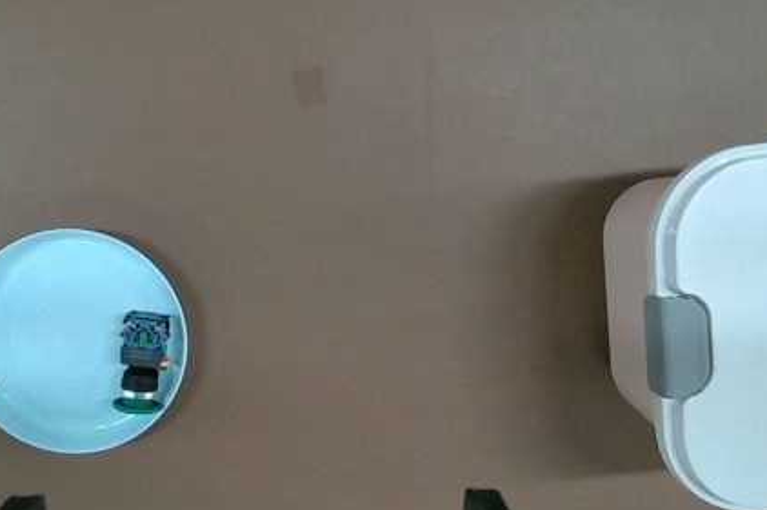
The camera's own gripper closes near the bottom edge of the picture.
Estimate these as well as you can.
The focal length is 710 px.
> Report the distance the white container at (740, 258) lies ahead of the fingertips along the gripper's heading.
26.7 centimeters
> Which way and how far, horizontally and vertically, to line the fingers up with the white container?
right: 27.7 centimeters, then up: 2.7 centimeters
